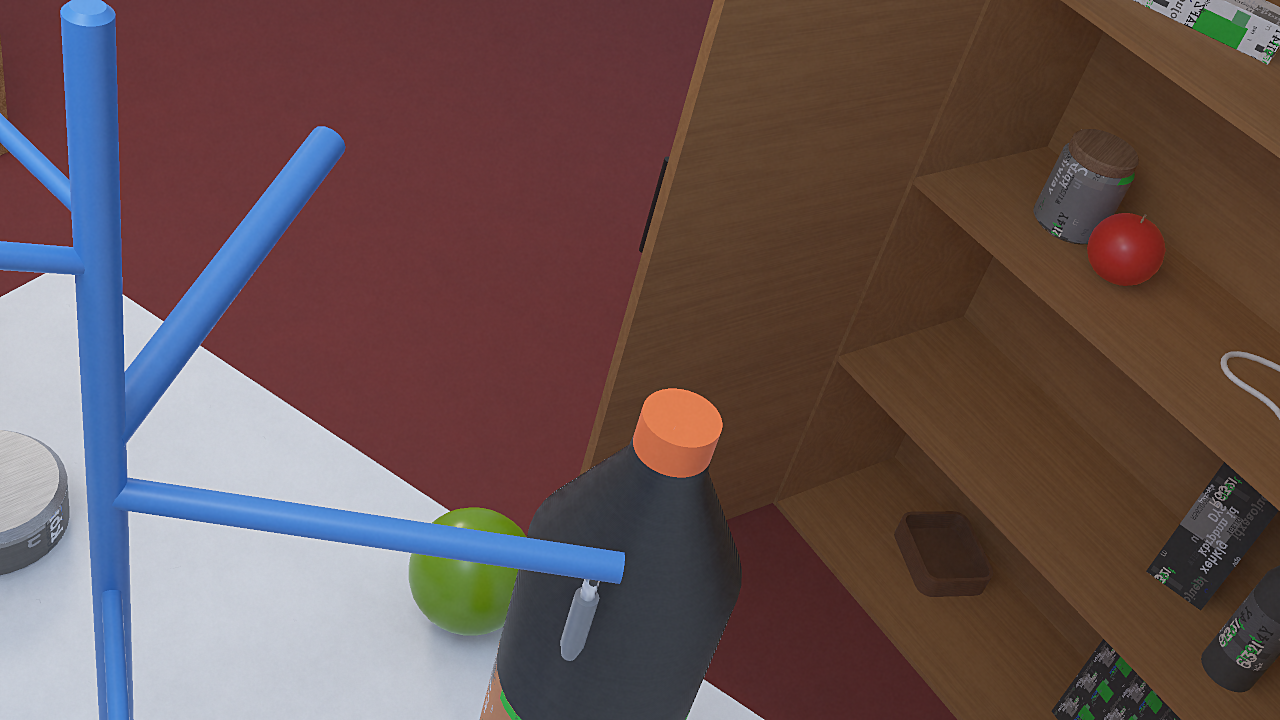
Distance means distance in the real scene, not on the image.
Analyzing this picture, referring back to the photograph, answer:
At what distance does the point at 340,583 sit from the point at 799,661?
1082 millimetres

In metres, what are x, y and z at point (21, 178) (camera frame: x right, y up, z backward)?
(-0.939, 0.275, -2.144)

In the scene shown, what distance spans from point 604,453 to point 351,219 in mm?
801

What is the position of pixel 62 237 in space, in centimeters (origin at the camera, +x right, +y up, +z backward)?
(-84.5, 17.9, -206.8)

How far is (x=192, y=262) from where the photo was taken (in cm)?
209.1

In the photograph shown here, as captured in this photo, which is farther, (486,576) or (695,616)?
(486,576)

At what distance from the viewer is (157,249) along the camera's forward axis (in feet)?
6.872

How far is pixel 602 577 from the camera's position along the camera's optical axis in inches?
18.98

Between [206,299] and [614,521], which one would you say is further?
[614,521]

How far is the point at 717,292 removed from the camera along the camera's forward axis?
155.7 cm

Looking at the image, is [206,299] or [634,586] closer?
[206,299]

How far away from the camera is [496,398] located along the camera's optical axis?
2.021 m

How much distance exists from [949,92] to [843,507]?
0.681 meters

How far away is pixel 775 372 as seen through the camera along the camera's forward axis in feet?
5.727

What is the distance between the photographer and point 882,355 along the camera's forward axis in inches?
71.62

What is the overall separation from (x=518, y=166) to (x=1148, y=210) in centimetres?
115.4

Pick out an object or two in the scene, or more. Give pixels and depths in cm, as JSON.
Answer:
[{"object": "bottle", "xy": [656, 594], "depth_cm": 52.8}]

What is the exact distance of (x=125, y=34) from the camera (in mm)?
2488
